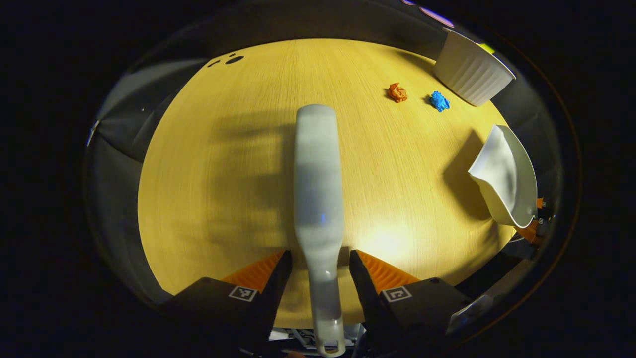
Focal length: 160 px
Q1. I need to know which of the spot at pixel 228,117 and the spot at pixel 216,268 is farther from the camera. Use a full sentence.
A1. Looking at the spot at pixel 228,117 and the spot at pixel 216,268, the one further back is the spot at pixel 228,117.

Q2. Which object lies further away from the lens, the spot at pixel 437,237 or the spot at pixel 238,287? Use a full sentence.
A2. Of the spot at pixel 437,237 and the spot at pixel 238,287, the one farther from the camera is the spot at pixel 437,237.

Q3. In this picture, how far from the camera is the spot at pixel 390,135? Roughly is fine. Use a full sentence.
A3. The distance from the camera to the spot at pixel 390,135 comes out to 7 inches.

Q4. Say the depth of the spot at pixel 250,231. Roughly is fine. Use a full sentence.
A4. Along the camera's viewing axis, the spot at pixel 250,231 is 6 inches out.

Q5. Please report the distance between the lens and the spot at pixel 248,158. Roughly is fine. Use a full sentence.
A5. Looking through the camera, the spot at pixel 248,158 is about 7 inches away.

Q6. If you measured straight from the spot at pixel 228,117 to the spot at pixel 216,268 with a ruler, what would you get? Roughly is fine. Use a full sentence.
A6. The 3D distance between the spot at pixel 228,117 and the spot at pixel 216,268 comes to 9 inches.

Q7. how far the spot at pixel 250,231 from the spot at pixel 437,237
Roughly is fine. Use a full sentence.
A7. The distance separating the spot at pixel 250,231 and the spot at pixel 437,237 is roughly 9 inches.

